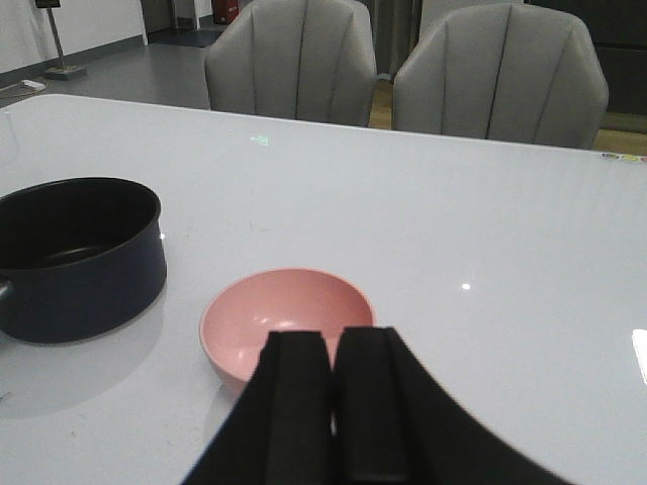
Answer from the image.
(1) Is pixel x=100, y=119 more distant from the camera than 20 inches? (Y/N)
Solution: Y.
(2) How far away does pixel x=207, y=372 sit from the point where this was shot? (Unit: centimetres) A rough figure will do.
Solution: 41 centimetres.
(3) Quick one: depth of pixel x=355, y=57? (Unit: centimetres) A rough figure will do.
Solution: 128 centimetres.
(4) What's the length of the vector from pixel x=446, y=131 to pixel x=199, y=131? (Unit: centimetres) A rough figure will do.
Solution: 68 centimetres.
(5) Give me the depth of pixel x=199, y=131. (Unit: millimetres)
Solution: 894 millimetres.
